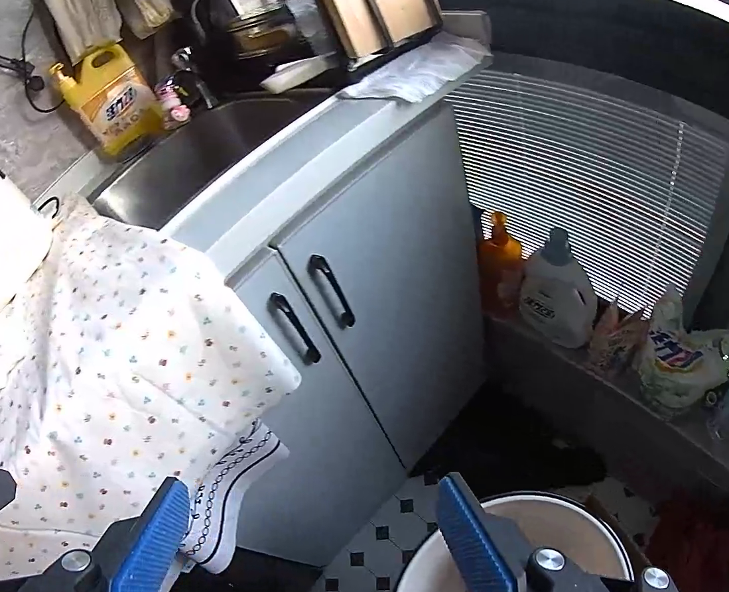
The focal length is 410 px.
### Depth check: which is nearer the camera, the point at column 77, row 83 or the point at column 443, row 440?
the point at column 77, row 83

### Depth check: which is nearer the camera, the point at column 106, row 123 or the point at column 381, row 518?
the point at column 106, row 123

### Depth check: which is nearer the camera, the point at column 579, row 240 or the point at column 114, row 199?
the point at column 114, row 199

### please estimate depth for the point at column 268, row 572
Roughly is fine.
661 millimetres

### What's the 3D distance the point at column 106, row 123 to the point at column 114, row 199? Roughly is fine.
169 millimetres

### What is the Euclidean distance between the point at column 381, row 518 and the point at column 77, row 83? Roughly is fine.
1233 millimetres

